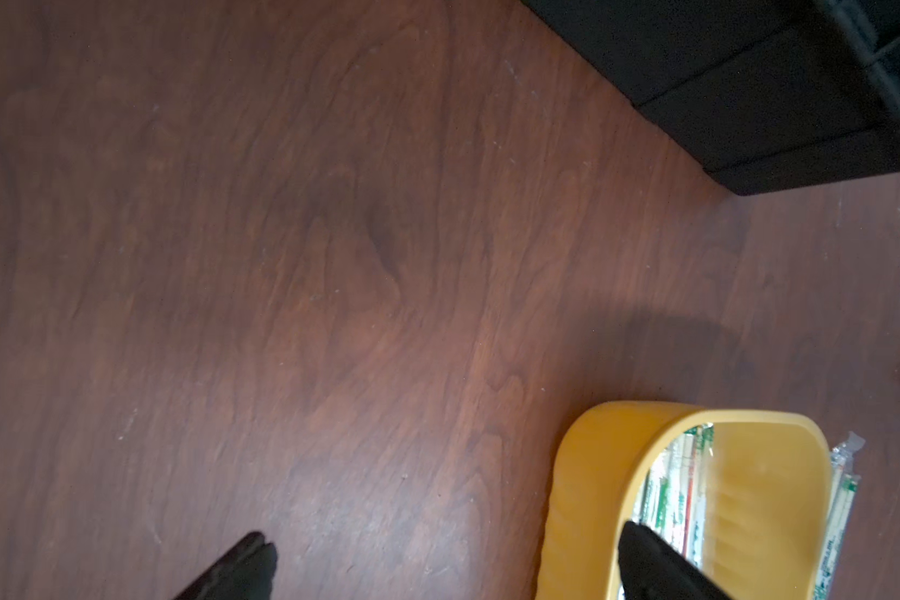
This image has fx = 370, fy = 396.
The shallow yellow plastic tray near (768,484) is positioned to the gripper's right.
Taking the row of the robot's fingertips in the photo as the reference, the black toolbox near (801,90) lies above it.
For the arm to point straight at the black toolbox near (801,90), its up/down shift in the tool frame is 0.103 meters up.
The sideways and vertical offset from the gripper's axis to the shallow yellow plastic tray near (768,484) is 0.206 meters to the right and 0.104 meters down.
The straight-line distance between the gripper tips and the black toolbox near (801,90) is 0.222 meters.
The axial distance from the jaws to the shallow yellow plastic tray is 0.106 meters.
